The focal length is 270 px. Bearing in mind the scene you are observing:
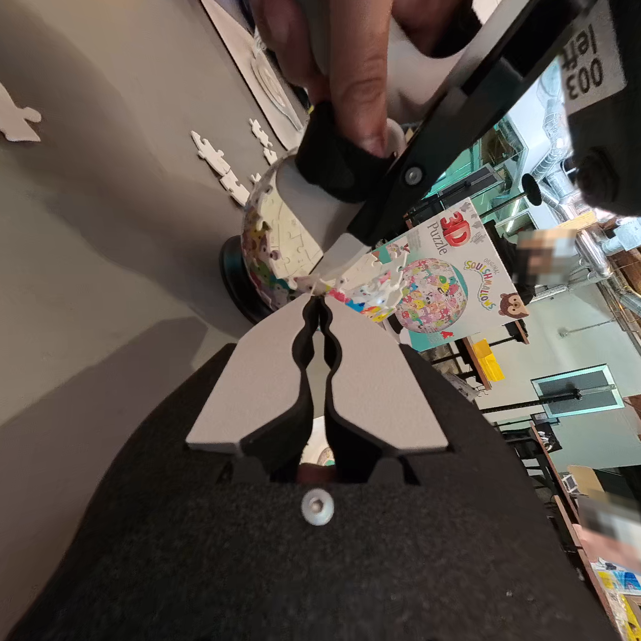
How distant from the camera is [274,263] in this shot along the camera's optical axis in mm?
148

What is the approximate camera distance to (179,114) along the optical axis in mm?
221

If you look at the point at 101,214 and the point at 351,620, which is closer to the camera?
the point at 351,620

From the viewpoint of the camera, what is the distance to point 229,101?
30.7 cm

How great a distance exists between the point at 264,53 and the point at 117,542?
2.350 feet

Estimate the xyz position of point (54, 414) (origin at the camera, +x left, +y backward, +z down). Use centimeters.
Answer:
(9.4, -9.5, 3.3)

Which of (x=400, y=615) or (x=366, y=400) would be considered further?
(x=366, y=400)

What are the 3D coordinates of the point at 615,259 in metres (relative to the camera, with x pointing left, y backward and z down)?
(-4.651, -4.235, -0.954)

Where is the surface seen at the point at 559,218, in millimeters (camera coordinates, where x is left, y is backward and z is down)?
(-3946, -4449, -1687)

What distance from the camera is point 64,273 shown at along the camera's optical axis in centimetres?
11.4

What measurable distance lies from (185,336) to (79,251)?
5.9 centimetres

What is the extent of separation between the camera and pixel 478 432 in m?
0.067

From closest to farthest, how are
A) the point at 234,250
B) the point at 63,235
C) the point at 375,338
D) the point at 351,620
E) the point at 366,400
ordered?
the point at 351,620
the point at 366,400
the point at 375,338
the point at 63,235
the point at 234,250

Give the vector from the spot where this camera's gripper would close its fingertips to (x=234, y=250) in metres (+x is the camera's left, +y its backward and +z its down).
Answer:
(0.065, -0.063, -0.043)

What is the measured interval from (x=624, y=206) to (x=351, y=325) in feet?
0.402

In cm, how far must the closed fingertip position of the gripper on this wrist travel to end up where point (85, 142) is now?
15.1

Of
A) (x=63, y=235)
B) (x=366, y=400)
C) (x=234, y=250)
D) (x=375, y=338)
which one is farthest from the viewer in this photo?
(x=234, y=250)

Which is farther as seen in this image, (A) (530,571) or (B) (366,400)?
(B) (366,400)

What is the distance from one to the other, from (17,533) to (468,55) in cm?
20.3

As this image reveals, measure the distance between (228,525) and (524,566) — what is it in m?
0.049

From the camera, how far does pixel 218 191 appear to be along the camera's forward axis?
22.4 centimetres

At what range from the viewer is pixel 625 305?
4127 millimetres

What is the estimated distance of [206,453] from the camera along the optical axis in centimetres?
6.1

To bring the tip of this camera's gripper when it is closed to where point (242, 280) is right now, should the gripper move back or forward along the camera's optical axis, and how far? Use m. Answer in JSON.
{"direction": "forward", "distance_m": 0.054}

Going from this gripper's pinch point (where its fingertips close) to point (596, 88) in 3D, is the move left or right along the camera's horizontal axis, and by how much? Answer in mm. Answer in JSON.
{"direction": "right", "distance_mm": 104}

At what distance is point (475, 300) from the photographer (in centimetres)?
39.5

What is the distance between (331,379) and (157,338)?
10.2 cm
